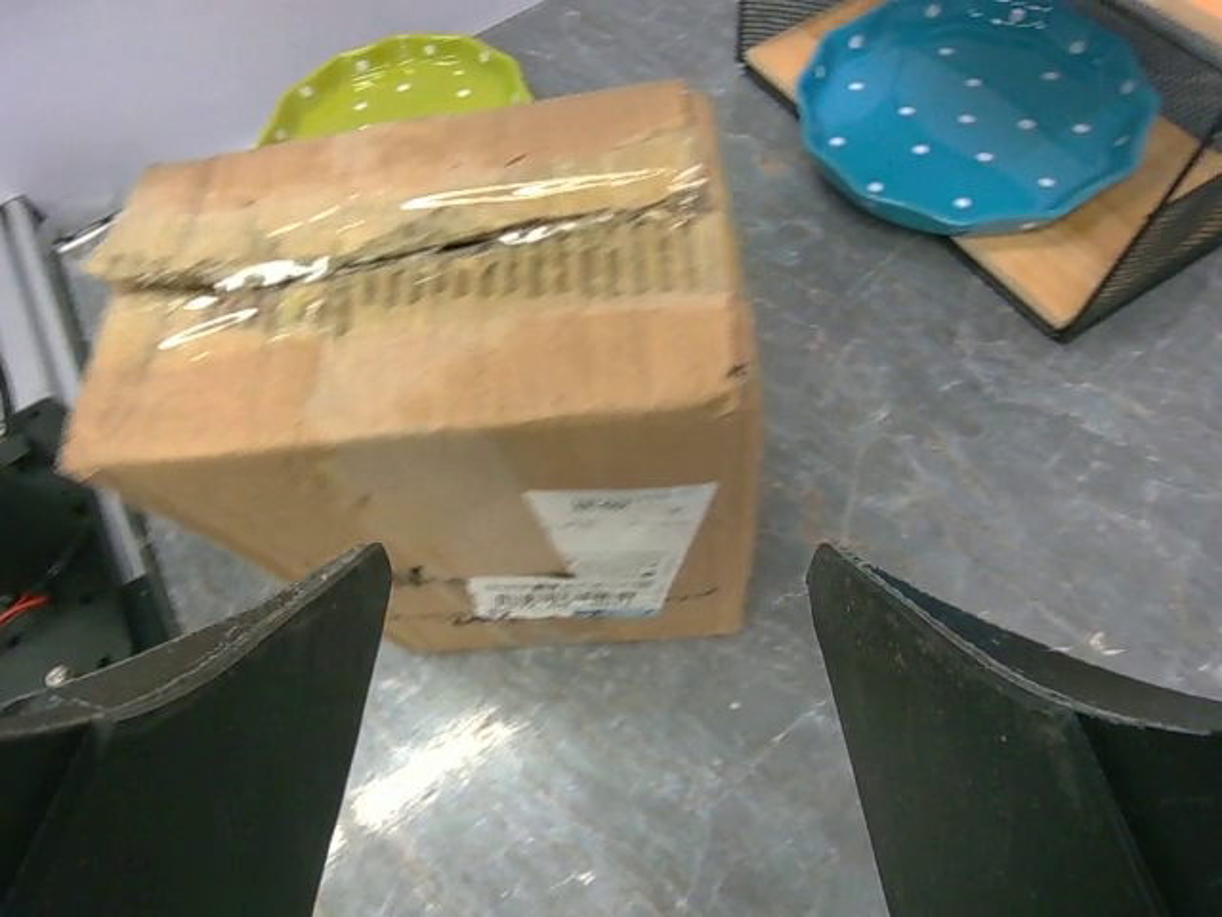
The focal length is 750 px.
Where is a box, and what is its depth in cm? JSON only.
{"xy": [455, 342], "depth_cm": 17.6}
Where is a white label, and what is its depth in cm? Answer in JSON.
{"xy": [621, 543], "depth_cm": 23.9}
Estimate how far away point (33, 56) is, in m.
0.506
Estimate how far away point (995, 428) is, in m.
0.383
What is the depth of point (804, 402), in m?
0.404
